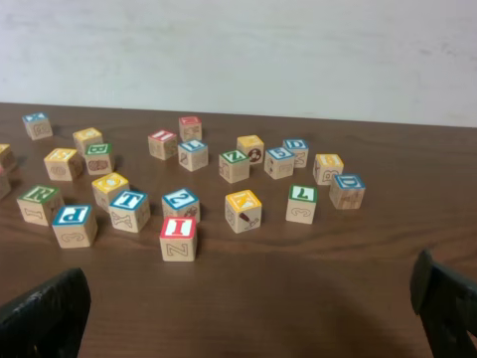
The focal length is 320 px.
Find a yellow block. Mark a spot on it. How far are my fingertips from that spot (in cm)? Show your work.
Where the fingertips would meet: at (245, 296), depth: about 9.5 cm
Yellow block: at (243, 200), depth: about 33.7 cm
Forward = object depth - fingertip depth = 33.7 - 9.5 = 24.2 cm
Right of the fingertips: about -0.2 cm
Down from the fingertips: about -1.1 cm
Total distance = sqrt(forward^2 + right^2 + down^2) = sqrt(24.2^2 + (-0.2)^2 + (-1.1)^2) = 24.2 cm
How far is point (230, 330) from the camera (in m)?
0.248
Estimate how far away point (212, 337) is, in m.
0.243
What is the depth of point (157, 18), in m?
0.523
